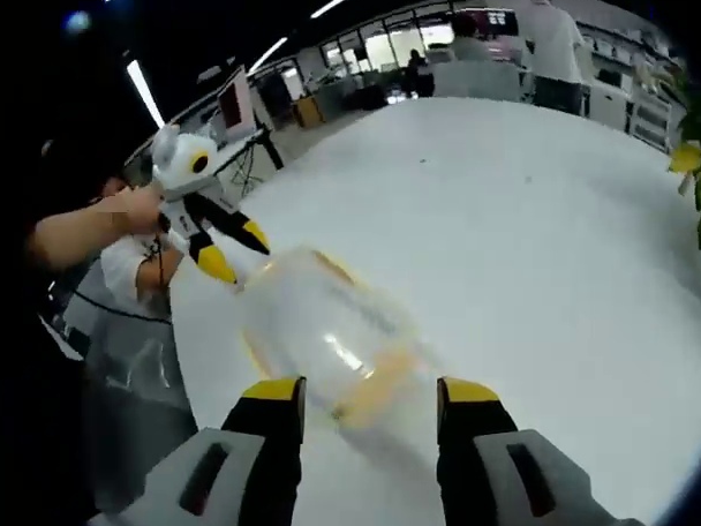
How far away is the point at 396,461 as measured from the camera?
5.93 inches

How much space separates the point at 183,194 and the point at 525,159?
55.8cm

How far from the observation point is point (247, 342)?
12.00 inches

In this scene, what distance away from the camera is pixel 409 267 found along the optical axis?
287 mm

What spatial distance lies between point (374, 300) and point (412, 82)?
17.312ft

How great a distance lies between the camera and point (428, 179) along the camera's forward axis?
0.403m

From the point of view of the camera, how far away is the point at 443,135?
20.75 inches

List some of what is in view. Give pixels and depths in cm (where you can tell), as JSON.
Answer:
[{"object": "container", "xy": [326, 332], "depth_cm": 26.9}, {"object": "grey mesh chair", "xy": [136, 389]}]

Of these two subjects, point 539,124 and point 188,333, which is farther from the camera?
point 539,124

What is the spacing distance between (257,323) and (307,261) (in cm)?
11.9

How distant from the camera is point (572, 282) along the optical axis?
0.183m

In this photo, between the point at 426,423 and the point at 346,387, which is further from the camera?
the point at 346,387

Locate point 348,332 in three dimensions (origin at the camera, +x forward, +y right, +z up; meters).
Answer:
(0.259, -0.002, -0.076)

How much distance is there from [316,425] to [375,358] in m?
0.091

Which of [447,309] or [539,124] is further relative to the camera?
[539,124]

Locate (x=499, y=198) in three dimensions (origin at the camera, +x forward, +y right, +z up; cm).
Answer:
(30.7, 22.1, 9.8)

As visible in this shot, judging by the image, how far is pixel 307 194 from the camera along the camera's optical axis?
0.534 metres

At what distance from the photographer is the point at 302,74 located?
4180 mm
